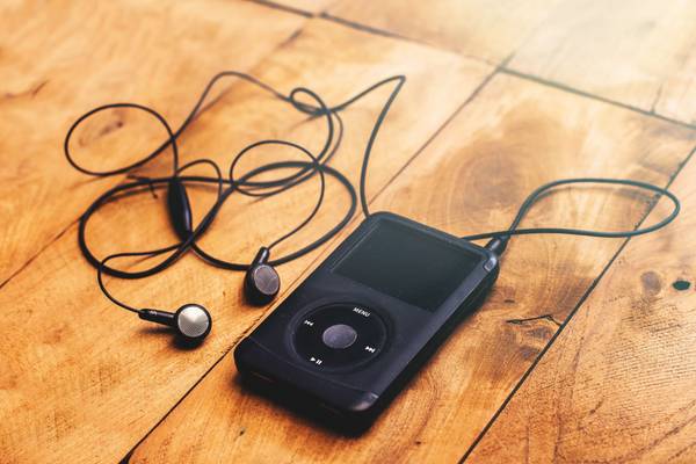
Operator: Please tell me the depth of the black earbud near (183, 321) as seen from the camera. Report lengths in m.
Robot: 0.540
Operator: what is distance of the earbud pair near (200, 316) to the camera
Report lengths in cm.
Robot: 54.3
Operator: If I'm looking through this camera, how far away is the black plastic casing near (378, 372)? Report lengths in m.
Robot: 0.507
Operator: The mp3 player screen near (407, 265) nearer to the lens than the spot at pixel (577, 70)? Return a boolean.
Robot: true
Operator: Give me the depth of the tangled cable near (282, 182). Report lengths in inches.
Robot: 24.6
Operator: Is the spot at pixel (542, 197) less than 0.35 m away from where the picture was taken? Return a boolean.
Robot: false
